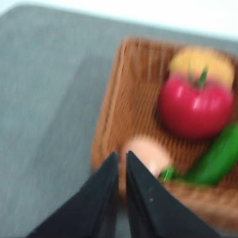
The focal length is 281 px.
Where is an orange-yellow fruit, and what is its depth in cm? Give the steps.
Location: (201, 63)
Edges: (173, 57), (234, 72)
Size in the image = sqrt((234 - 173)**2 + (72 - 57)**2) = 63 px
True size ~ 9.4 cm
Distance from the camera = focal length * true size / size in the image = 281 * 9.4 / 63 = 41.9 cm
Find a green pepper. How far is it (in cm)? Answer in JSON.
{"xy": [221, 152], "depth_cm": 29.1}
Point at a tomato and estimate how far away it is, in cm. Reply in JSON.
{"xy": [195, 106], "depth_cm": 32.4}
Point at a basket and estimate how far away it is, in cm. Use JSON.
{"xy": [130, 99], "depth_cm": 38.6}
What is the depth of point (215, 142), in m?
0.311
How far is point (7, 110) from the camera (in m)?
0.355
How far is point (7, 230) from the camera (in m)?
0.224
